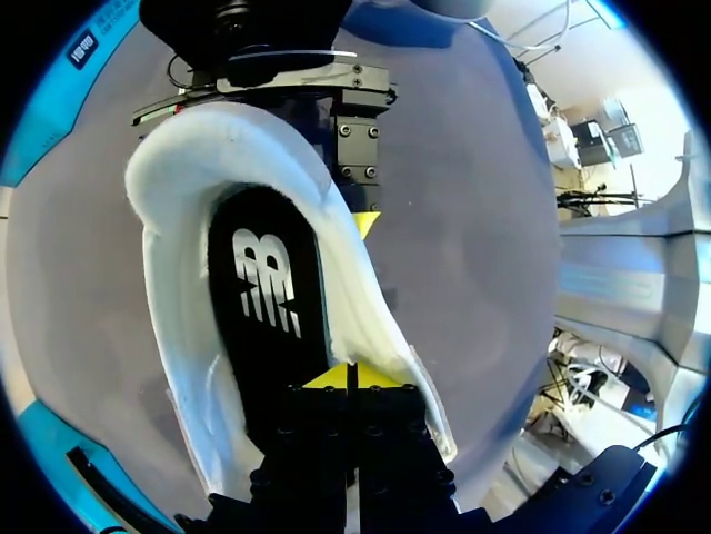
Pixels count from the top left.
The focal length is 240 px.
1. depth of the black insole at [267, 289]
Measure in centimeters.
about 11.4 centimeters
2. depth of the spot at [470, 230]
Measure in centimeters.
about 18.7 centimeters
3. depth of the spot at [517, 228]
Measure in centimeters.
about 20.4 centimeters
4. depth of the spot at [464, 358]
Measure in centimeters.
about 19.6 centimeters
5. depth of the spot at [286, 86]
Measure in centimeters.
about 7.1 centimeters
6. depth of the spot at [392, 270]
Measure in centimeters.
about 17.1 centimeters
